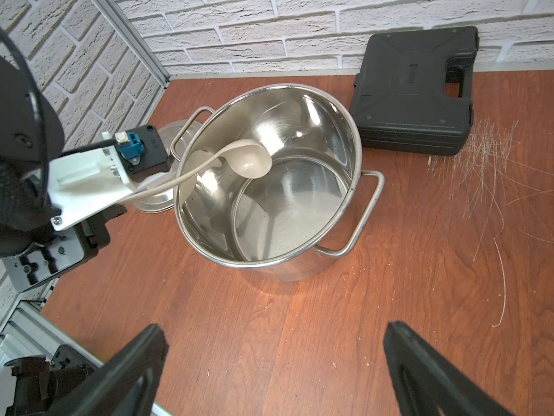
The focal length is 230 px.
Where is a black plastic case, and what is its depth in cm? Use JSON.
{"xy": [407, 117], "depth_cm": 39.0}
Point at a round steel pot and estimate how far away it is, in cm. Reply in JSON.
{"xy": [257, 224], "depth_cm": 46.1}
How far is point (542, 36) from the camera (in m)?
0.408
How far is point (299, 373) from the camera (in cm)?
34.8
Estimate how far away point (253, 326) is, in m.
0.393
